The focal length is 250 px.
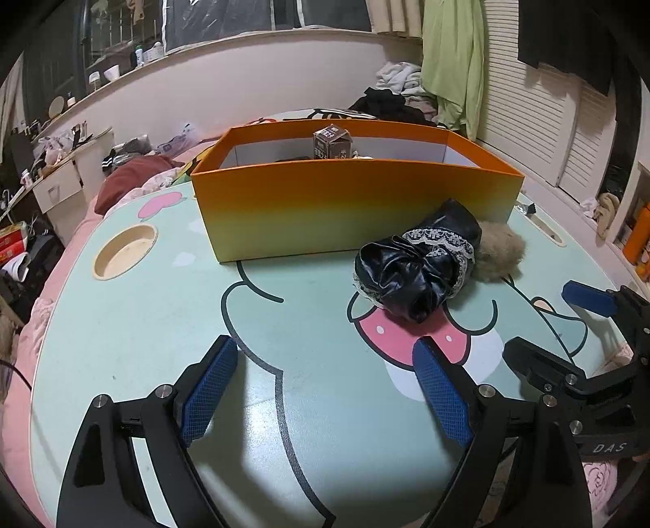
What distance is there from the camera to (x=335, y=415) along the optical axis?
0.324 feet

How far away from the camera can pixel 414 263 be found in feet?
0.397

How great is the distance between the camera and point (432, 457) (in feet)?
0.263

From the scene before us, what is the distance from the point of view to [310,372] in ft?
0.375

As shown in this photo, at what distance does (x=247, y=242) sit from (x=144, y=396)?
0.374 feet

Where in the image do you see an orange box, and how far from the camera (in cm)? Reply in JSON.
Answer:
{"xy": [358, 207], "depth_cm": 14.8}

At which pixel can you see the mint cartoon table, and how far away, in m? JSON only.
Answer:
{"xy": [162, 325], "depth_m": 0.130}

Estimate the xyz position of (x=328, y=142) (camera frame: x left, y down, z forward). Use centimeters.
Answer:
(-0.5, -10.5, 18.3)

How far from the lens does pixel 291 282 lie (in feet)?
0.507

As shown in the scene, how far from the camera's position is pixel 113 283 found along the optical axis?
0.154 meters

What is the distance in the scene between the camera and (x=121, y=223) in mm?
218

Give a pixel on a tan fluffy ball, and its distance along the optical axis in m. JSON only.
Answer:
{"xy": [497, 252], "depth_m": 0.143}

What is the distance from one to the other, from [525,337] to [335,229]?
0.147 metres

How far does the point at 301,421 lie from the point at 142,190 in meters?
0.689

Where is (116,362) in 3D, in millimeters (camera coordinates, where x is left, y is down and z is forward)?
(127, 55, 107)

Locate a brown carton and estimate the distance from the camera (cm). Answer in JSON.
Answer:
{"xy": [331, 142], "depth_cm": 18.2}

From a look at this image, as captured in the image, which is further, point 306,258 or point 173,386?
point 306,258

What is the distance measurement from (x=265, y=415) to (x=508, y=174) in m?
0.216

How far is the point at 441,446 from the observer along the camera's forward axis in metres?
0.083

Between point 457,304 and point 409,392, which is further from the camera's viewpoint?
point 457,304
